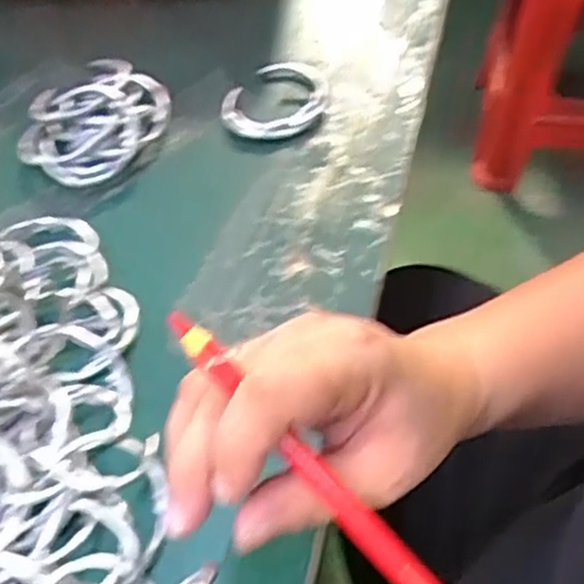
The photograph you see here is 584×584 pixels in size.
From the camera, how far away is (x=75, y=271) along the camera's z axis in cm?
39.8

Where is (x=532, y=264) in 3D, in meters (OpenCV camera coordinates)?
(0.471, -0.054, 1.421)

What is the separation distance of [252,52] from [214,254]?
254mm

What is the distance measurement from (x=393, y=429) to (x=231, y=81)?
0.336 m

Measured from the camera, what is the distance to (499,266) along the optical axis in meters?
1.416

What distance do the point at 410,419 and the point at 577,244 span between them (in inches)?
51.34

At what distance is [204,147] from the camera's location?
0.465m

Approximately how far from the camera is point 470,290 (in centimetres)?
61.6

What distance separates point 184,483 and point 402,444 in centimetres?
7.4

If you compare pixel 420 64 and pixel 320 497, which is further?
pixel 420 64

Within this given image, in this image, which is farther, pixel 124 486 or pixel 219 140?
pixel 219 140

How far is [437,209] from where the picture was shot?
1.372 m

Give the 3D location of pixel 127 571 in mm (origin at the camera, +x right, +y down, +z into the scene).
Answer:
(-68, 115, 289)

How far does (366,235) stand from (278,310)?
0.071 metres

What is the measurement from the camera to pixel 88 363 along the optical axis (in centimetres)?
36.7

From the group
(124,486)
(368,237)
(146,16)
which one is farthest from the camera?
(146,16)

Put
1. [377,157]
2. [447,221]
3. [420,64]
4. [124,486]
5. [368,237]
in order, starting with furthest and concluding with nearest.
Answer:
[447,221] > [420,64] > [377,157] > [368,237] > [124,486]

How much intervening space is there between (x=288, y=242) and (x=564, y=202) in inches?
45.55

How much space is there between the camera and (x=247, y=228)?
0.423 metres

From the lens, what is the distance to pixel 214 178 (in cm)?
45.1

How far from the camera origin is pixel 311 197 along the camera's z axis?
43.4 centimetres

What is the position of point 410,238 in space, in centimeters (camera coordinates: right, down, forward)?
(22.5, -10.0, 137.5)

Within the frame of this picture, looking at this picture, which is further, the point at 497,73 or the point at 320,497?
the point at 497,73
